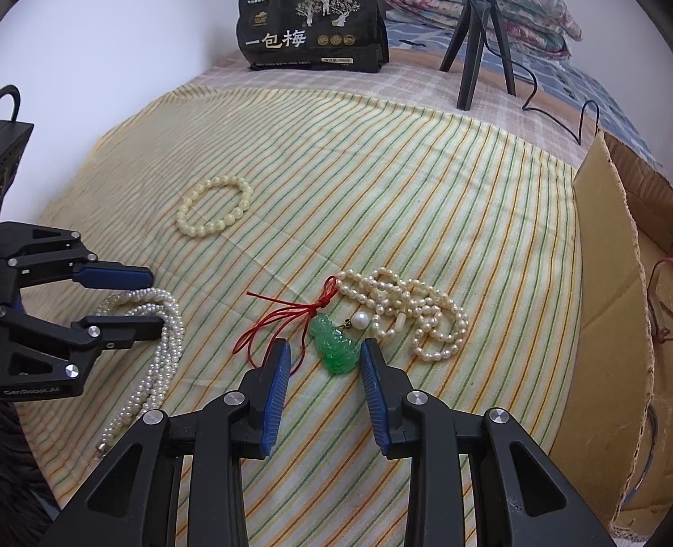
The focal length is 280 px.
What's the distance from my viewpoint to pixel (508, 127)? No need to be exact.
Maybe 21 cm.
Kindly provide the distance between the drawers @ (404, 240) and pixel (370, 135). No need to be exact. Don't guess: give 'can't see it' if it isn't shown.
can't see it
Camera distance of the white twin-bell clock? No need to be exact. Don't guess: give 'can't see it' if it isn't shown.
can't see it
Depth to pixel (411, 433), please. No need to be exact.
7 cm, roughly.
